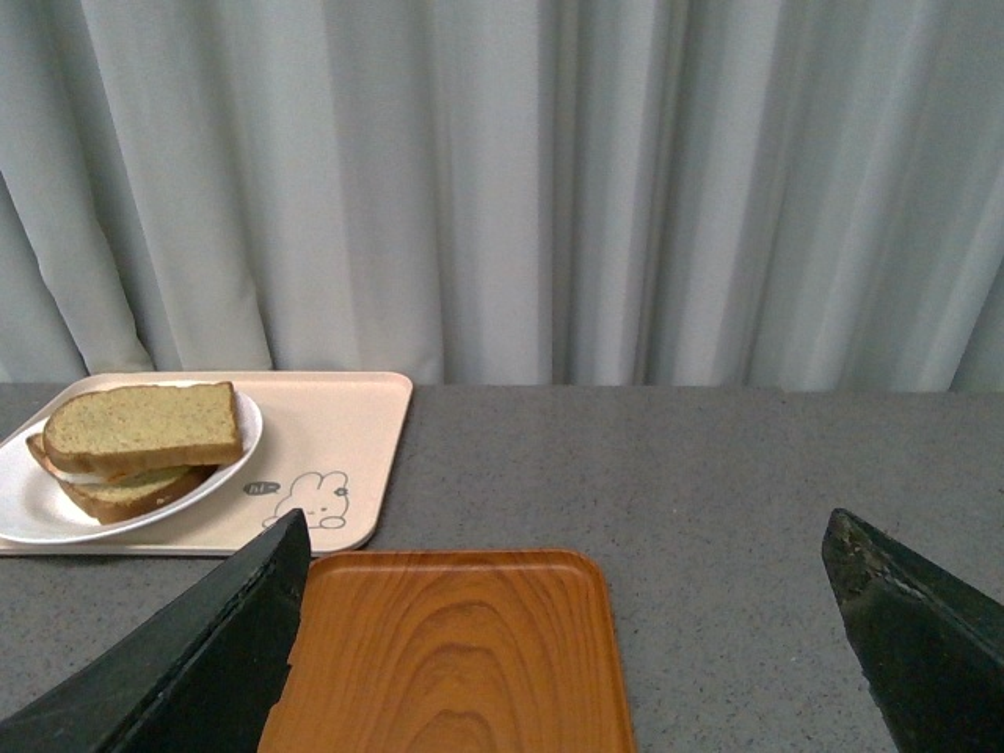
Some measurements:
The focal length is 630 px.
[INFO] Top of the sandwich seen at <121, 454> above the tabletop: 8 centimetres
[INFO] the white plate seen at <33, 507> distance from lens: 53 centimetres
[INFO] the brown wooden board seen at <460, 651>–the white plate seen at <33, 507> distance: 40 centimetres
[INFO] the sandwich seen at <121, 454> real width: 15 centimetres
